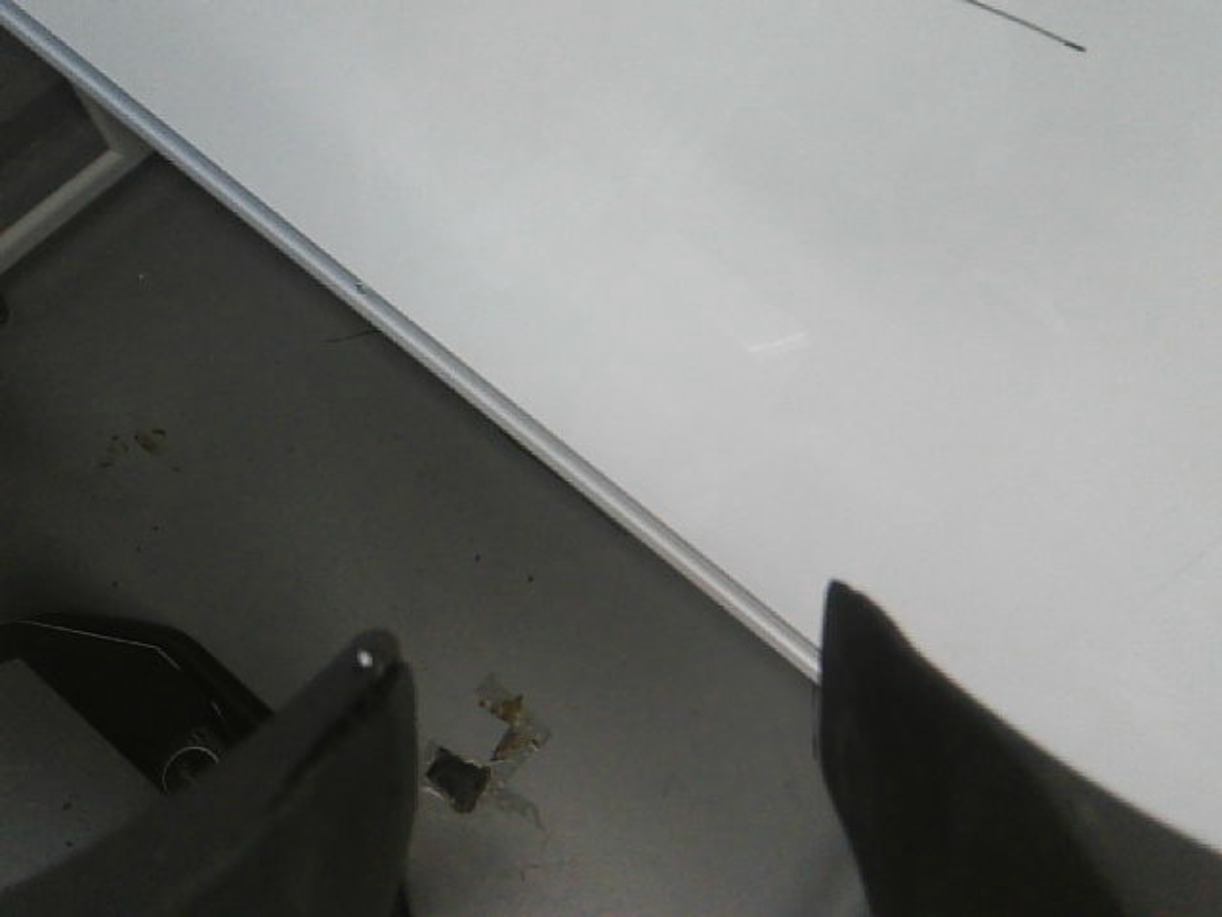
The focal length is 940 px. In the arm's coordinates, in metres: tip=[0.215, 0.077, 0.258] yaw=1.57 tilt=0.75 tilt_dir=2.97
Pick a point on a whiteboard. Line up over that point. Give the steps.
Whiteboard: pixel (842, 285)
Where the gripper would land: (484, 802)
Offset right in the picture ≈ 0.114 m
Offset up in the picture ≈ 0.170 m
Picture right, in the arm's axes = (cos(yaw), sin(yaw)) = (cos(1.57), sin(1.57)) = (0.001, 1.000)
Picture up, in the arm's axes = (-sin(yaw), cos(yaw)) = (-1.000, 0.001)
Move = offset right · picture right + offset up · picture up = 0.114 · (0.001, 1.000) + 0.170 · (-1.000, 0.001) = (-0.170, 0.114) m
New position = tip + move = (0.215, 0.077) + (-0.170, 0.114) = (0.045, 0.191) m
Length of the move = √((-0.170)² + 0.114²) = 0.205 m
Lined up to begin with (within 0.02 m)? 0.205 ≥ 0.02, so no
